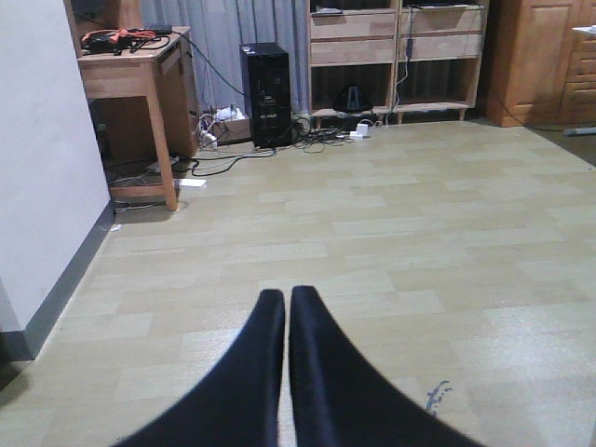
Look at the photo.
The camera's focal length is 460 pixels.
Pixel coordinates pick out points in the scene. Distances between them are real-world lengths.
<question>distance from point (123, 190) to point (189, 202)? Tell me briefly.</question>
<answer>Just about 0.31 metres.</answer>
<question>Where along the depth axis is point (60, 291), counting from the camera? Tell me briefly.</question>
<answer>1.56 metres from the camera.</answer>
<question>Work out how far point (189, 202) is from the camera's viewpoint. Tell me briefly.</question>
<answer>Somewhere near 2.29 metres.</answer>
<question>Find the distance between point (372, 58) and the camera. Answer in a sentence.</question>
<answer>It's about 3.07 metres away.</answer>
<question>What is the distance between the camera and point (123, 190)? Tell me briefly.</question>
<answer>About 2.17 metres from the camera.</answer>
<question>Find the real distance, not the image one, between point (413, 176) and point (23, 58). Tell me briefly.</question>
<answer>About 1.84 metres.</answer>
